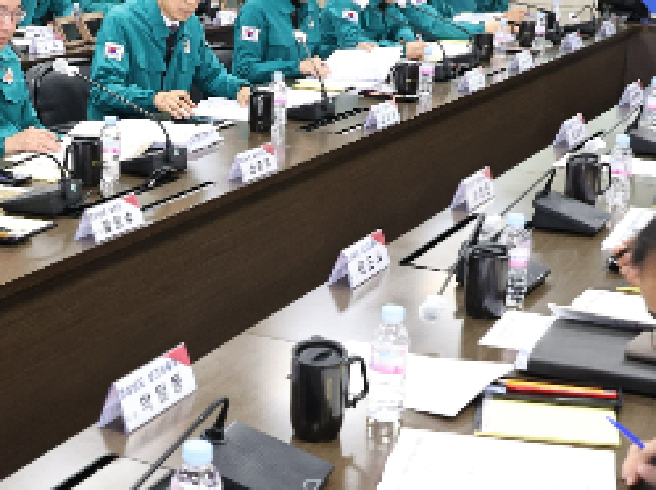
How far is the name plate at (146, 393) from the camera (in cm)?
170.0
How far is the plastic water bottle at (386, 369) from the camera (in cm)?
171.3
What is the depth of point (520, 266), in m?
2.223
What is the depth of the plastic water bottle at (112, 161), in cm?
307.8
